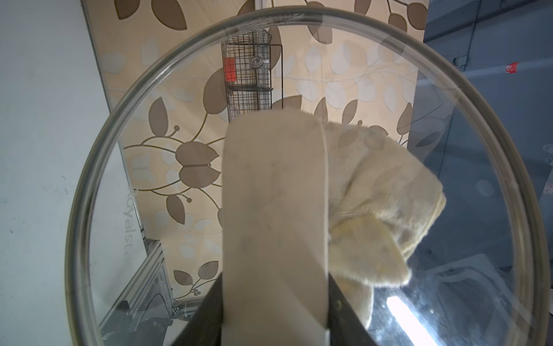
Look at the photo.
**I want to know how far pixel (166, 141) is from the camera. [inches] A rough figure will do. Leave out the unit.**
24

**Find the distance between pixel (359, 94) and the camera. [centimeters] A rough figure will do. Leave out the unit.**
64

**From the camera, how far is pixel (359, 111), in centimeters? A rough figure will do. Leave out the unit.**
65

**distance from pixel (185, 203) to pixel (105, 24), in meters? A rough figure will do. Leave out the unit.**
0.52

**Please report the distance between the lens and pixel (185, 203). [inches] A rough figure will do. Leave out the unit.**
27

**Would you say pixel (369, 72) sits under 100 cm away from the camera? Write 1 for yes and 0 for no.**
1

